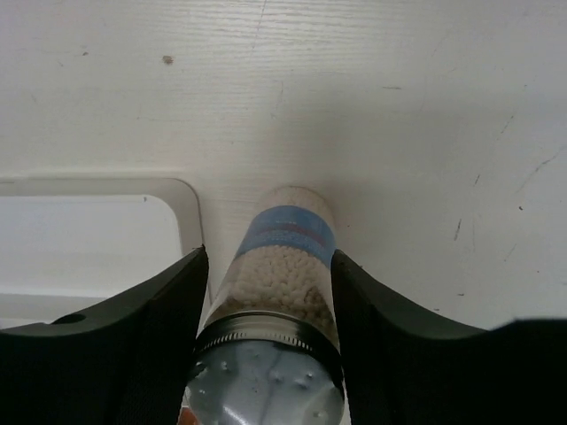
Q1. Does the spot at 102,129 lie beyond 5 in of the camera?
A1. yes

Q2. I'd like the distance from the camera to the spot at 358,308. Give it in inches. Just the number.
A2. 3.7

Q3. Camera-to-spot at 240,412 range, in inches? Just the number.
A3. 4.2

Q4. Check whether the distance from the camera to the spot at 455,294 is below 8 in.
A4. no

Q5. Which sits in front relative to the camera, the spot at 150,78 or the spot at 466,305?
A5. spot at 150,78

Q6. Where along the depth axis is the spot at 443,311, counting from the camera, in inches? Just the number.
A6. 10.7

